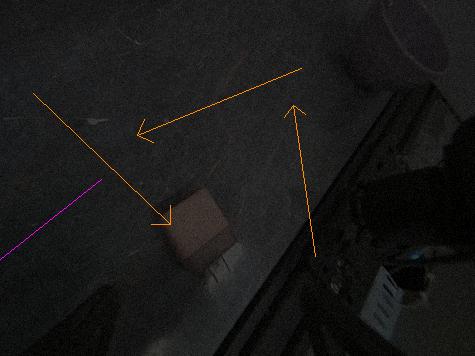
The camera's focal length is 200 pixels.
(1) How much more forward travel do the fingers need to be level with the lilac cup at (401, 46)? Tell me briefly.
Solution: Something like 18.9 cm.
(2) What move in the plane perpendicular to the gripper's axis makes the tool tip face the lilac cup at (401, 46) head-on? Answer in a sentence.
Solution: 20.7 cm to the right and 11.2 cm up should do it.
